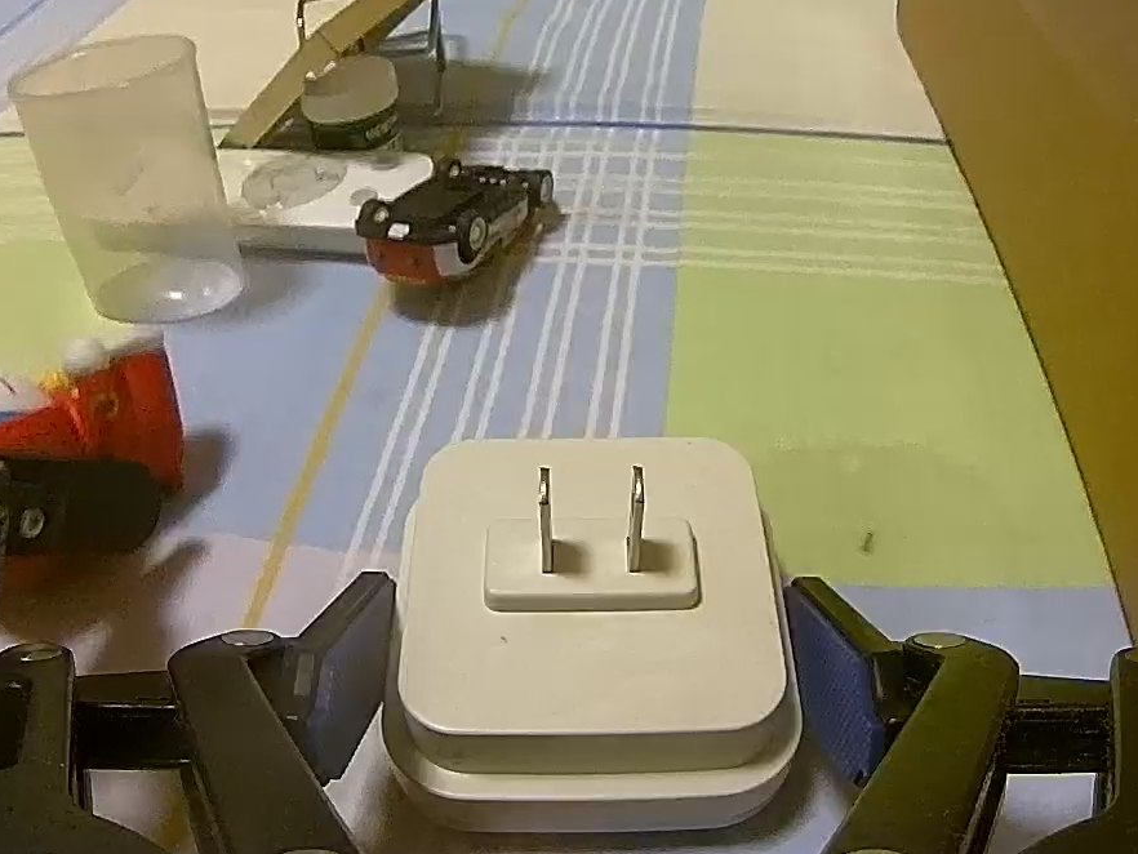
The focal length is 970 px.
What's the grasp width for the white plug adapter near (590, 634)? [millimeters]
50 mm

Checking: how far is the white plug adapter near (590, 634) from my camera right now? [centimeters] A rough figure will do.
12 cm

